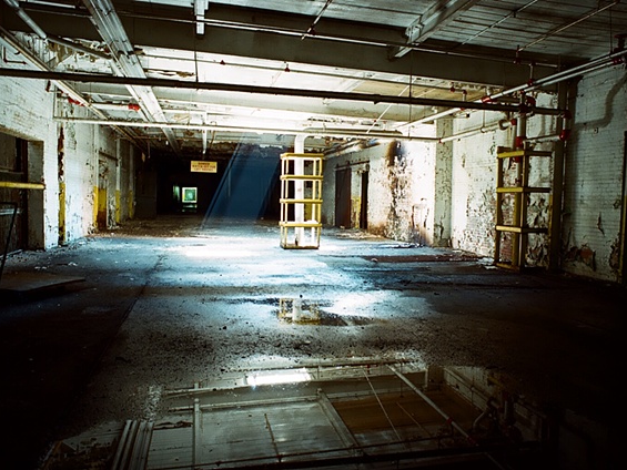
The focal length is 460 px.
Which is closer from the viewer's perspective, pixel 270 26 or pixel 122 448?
pixel 122 448

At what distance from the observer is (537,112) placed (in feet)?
23.6

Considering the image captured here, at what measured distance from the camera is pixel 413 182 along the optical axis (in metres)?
12.7

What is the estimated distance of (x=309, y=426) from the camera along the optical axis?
224 centimetres

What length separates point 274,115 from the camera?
11.3 metres

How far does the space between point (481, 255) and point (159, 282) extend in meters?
6.85

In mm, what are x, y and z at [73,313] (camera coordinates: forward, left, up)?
(4324, 2249, -734)

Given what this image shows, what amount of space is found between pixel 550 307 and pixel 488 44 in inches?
161

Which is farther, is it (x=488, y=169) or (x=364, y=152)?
(x=364, y=152)

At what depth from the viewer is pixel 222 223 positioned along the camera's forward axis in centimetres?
1986

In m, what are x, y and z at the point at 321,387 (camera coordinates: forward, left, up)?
(2.72, -0.05, -0.90)

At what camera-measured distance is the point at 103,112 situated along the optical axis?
511 inches

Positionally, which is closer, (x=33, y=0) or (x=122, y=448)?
(x=122, y=448)

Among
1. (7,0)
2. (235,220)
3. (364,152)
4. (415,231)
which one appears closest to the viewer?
(7,0)

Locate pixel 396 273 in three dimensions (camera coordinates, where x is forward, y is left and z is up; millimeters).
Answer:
(7298, -1314, -604)

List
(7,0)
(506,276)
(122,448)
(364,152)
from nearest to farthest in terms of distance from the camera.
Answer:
1. (122,448)
2. (7,0)
3. (506,276)
4. (364,152)

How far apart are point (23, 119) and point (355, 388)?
7723 mm

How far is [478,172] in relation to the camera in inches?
400

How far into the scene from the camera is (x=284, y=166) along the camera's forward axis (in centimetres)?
1110

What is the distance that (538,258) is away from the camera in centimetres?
806

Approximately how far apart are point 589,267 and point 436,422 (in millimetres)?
6078

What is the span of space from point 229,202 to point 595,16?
25.2 m

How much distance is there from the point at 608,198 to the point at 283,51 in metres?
5.22
